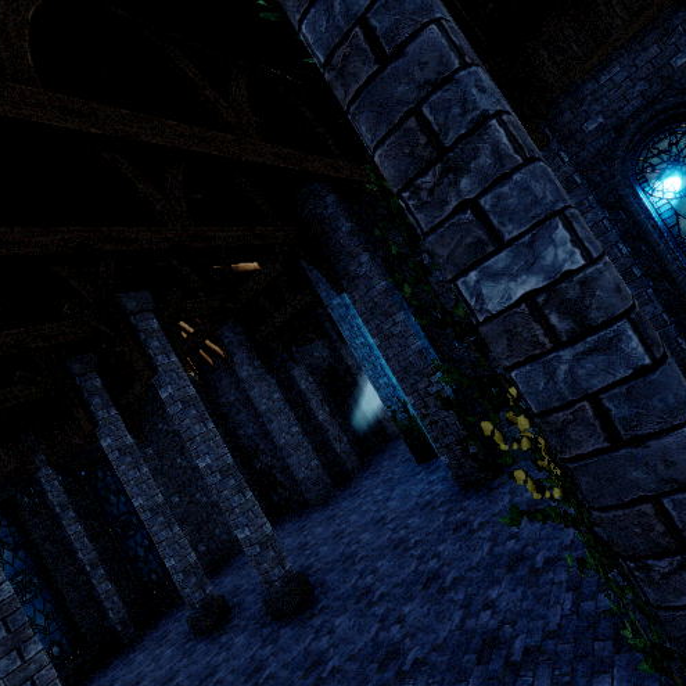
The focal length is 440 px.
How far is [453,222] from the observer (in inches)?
63.0

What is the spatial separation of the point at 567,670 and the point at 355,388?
1768 cm

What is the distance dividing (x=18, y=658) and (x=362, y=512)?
8.38 metres

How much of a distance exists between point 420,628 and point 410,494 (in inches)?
230

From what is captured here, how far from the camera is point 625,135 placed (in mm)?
7101

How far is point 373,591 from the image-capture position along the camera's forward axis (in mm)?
7759

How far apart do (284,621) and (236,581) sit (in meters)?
5.30

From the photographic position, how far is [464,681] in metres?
4.65

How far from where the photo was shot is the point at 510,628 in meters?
4.98

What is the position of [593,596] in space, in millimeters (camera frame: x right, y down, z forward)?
(2748, 2771, 4705)

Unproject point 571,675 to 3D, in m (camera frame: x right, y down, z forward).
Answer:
(2.11, 3.06, 3.97)

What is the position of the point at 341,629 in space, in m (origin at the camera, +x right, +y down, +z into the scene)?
(0.00, 4.61, 7.13)

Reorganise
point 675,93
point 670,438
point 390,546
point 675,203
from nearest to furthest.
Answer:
1. point 670,438
2. point 675,93
3. point 675,203
4. point 390,546

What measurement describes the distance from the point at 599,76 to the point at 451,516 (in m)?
8.46

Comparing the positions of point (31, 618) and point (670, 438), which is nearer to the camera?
point (670, 438)

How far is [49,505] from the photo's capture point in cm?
1374

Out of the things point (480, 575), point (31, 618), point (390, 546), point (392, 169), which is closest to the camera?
point (392, 169)

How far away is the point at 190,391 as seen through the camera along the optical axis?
9.45 meters

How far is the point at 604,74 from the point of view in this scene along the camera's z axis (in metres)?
7.27

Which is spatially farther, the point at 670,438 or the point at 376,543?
the point at 376,543

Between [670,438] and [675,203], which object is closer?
[670,438]

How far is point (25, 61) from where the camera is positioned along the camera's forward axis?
4.27 meters

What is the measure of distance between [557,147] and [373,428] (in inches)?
597
